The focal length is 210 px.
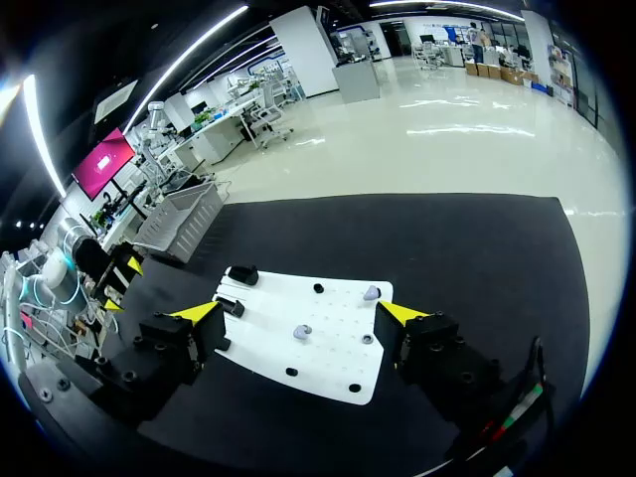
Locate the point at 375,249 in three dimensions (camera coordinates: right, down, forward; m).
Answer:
(0.103, 0.027, 0.303)

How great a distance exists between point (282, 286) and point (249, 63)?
698.6 cm

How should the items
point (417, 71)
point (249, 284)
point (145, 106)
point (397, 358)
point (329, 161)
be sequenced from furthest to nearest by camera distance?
point (145, 106) → point (417, 71) → point (329, 161) → point (249, 284) → point (397, 358)

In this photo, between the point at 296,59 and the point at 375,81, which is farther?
the point at 296,59

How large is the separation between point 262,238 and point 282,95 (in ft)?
18.60

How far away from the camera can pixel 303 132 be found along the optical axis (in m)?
2.97

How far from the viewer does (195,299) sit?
373 millimetres

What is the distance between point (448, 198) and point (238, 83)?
5349mm

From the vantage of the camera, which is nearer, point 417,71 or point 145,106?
point 417,71

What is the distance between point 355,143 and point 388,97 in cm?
181.9

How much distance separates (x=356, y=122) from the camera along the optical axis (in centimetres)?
256.5

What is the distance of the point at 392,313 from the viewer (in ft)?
0.31

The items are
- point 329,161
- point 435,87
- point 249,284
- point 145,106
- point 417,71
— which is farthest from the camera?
point 145,106

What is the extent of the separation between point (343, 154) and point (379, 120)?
3.021 feet

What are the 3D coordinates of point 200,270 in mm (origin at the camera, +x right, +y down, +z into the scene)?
(-239, 88, 428)

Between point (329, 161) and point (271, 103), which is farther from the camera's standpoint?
point (271, 103)

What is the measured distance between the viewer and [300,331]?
242mm

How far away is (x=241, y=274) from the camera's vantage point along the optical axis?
1.083 ft

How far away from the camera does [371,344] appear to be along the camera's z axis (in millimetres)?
211

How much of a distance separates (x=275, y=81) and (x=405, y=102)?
3422mm

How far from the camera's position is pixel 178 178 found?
2.32 metres

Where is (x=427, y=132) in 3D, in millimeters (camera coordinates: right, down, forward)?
(1319, -1078, 1816)

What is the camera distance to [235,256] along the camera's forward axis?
41.1cm
